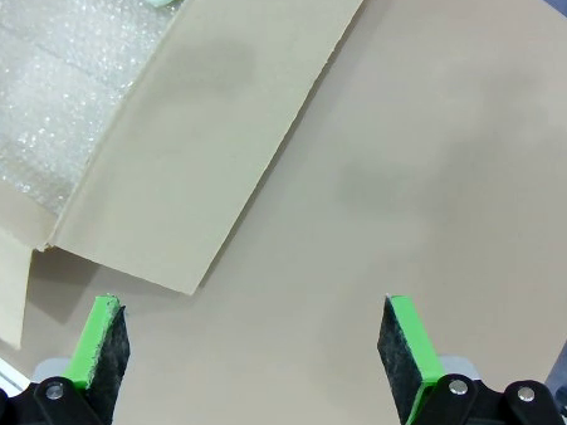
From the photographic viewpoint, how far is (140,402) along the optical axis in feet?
1.271

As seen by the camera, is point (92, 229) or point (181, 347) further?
point (181, 347)

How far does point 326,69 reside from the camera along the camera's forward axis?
1.274 feet

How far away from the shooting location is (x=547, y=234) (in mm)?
394

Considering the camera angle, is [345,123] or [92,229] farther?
[345,123]

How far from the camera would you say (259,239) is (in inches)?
15.27

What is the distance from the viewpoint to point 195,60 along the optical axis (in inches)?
11.93

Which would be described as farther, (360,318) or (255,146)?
(360,318)

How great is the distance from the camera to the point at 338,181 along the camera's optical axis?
15.30 inches

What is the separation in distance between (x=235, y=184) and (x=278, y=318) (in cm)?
12.3

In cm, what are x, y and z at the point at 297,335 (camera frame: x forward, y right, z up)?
(38.9, 1.2, -10.7)

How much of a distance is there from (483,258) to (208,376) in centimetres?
27.2

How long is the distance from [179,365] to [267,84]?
0.254 metres

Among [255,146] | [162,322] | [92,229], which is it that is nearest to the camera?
[92,229]

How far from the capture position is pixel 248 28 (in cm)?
31.8

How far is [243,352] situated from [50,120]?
0.274 m

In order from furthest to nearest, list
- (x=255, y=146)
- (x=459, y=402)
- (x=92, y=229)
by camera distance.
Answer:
(x=255, y=146), (x=92, y=229), (x=459, y=402)

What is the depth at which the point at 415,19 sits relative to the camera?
390 mm

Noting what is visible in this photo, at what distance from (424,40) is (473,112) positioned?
0.081 meters

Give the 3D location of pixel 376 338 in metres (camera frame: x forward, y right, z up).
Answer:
(0.390, 0.083, -0.113)

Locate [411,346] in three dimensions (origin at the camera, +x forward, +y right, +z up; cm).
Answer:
(10.9, 3.2, -3.4)

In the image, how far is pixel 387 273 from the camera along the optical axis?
1.280 ft

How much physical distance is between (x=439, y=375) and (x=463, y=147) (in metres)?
0.334
